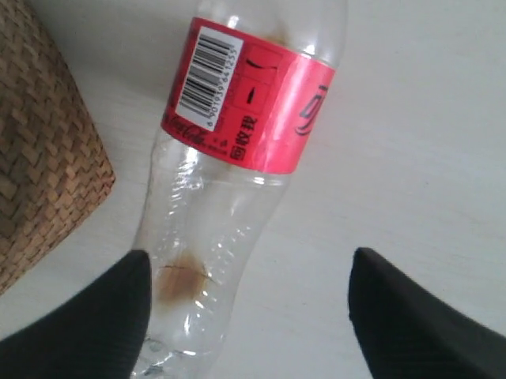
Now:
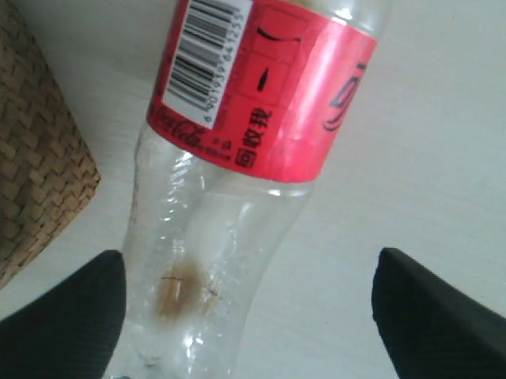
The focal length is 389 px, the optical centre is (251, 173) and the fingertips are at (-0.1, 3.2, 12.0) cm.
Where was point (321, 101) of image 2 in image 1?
[293, 112]
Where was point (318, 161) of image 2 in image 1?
[292, 158]
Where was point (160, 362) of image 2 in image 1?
[161, 340]
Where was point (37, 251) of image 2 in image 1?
[62, 237]
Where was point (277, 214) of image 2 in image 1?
[261, 201]
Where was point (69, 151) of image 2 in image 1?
[93, 153]
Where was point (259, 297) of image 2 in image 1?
[246, 278]
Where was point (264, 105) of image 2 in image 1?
[251, 114]
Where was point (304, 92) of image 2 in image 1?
[281, 106]
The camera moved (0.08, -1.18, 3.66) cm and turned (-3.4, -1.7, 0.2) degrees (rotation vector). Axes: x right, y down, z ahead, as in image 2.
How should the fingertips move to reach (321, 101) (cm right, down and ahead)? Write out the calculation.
Match in image 1: (293, 112)
Lens distortion: small
Corrected for the turn = (293, 112) rotated by (3.4, 1.7, -0.2) degrees = (305, 88)
Disparity in x = 305 - 321 = -16 px
Pixels from centre = 305 - 251 = 54 px
Depth = (focal length * move right - pixels from centre * move ahead) / disparity = (389 * 0.08 - 54 * 3.66) / (-16) = (31.12 - 197.64) / (-16) = -166.52 / (-16) = 10.4 cm
Right of the camera = (x - centre x) * depth / focal length = (321 - 251) * 10.4 / 389 = 1.9 cm
Down from the camera = (y - centre y) * depth / focal length = (101 - 173) * 10.4 / 389 = -1.9 cm
From the fingertips = (right, down, depth) - fingertips = (1.9, -1.9, 10.4) - (-0.1, 3.2, 12.0) = (2.0, -5.1, -1.6) cm
Between the fingers? no
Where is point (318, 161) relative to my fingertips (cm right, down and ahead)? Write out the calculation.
Match in image 1: (292, 158)
Lens distortion: small
Corrected for the turn = (292, 158) rotated by (3.4, 1.7, -0.2) degrees = (304, 135)
Disparity in y = 135 - 161 = -26 px
Pixels from centre = 135 - 173 = -38 px
Depth = (focal length * move down - pixels from centre * move ahead) / disparity = (389 * (-1.18) - (-38) * 3.66) / (-26) = (-459.02 - (-139.08)) / (-26) = -319.94 / (-26) = 12.3 cm
Right of the camera = (x - centre x) * depth / focal length = (318 - 251) * 12.3 / 389 = 2.1 cm
Down from the camera = (y - centre y) * depth / focal length = (161 - 173) * 12.3 / 389 = -0.4 cm
From the fingertips = (right, down, depth) - fingertips = (2.1, -0.4, 12.3) - (-0.1, 3.2, 12.0) = (2.2, -3.6, 0.3) cm
Between the fingers? no
